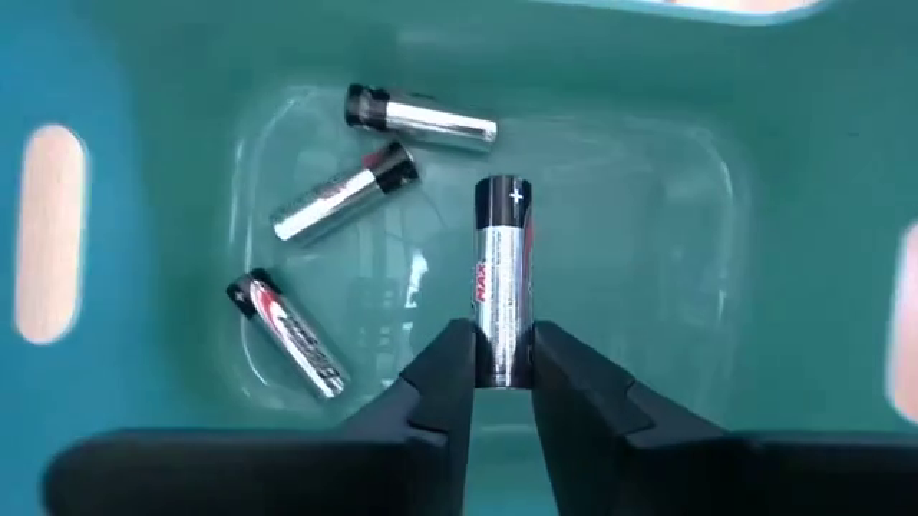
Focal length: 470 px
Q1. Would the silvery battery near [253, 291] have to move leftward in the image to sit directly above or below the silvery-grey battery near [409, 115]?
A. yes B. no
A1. B

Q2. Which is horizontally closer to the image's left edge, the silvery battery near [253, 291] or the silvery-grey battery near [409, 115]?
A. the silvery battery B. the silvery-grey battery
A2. A

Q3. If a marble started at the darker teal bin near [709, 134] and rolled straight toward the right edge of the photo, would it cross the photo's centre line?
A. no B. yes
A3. A

